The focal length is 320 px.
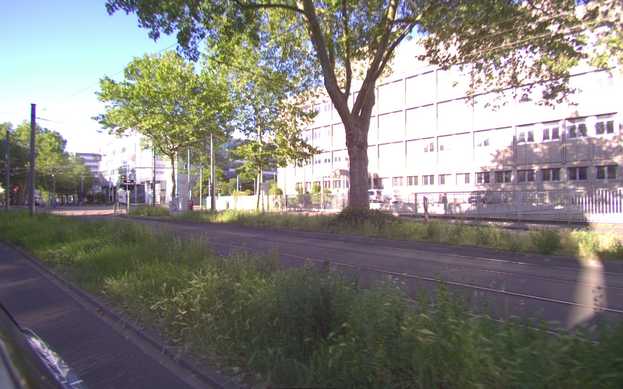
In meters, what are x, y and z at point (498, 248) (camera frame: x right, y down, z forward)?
(5.21, 1.46, 8.78)

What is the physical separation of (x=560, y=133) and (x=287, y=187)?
1746 inches

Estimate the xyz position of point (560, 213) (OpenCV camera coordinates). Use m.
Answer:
(14.75, 1.15, 18.79)

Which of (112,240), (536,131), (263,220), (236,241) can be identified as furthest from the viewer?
(536,131)

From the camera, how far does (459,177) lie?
144ft

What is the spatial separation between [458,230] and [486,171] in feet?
117

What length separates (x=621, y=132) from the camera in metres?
32.7

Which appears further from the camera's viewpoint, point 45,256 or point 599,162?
point 599,162

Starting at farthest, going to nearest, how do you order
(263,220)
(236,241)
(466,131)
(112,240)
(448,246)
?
(466,131), (263,220), (236,241), (448,246), (112,240)

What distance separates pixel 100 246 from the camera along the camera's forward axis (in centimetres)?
739

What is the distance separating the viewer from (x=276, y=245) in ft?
35.9

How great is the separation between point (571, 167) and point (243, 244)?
39846 millimetres

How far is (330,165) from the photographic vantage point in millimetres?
58233

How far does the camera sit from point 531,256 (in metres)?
8.08

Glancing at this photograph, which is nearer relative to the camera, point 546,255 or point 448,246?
point 546,255

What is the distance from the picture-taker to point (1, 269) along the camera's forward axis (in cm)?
711

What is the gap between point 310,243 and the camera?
11448 mm

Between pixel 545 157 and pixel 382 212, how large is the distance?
33.4 meters

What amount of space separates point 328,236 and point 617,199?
3671 centimetres

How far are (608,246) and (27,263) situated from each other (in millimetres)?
14008

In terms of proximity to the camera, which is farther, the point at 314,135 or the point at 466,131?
the point at 314,135

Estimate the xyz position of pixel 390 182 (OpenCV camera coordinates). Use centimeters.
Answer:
(1297, -157, 5013)

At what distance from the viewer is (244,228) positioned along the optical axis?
16505mm
